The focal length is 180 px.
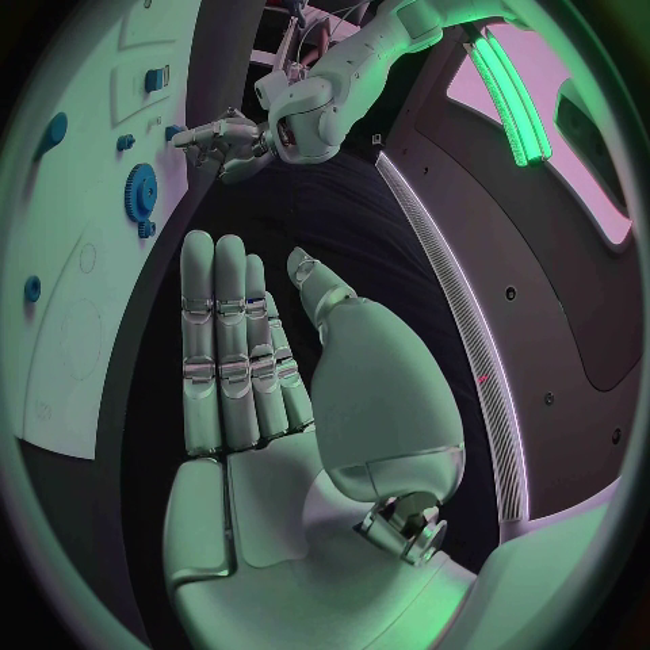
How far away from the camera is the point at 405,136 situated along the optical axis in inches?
72.52

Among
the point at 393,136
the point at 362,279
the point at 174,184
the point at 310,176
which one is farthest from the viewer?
the point at 393,136

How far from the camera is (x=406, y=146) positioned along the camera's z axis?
1829 millimetres

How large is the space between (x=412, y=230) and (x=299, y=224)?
50.23 inches

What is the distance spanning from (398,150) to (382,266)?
197.8 centimetres

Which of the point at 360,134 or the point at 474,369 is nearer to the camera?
the point at 474,369

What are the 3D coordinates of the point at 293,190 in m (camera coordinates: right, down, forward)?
(-0.195, -0.762, 1.146)

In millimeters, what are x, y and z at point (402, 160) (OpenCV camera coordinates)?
(1093, -1755, 1906)

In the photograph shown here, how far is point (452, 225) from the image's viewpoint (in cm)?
127.5

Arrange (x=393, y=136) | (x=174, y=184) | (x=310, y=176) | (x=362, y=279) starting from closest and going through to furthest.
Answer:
(x=174, y=184) < (x=362, y=279) < (x=310, y=176) < (x=393, y=136)

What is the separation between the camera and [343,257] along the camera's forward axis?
999 mm

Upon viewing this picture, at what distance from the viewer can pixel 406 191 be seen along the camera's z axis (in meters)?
1.81

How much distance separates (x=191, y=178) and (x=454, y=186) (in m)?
1.96

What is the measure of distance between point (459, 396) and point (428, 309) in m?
0.50

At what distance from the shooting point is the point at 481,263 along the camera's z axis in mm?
1033

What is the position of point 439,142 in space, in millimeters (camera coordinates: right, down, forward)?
(1290, -1588, 1348)

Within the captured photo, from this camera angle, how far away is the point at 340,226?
1139 mm

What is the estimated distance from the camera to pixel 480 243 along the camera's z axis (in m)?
1.04

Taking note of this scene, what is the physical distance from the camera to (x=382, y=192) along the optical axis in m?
1.82

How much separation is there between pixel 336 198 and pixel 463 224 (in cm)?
110.4

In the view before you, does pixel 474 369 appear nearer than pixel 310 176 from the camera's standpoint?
Yes

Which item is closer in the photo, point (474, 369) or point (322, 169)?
point (474, 369)

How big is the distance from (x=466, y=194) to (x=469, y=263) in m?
0.53
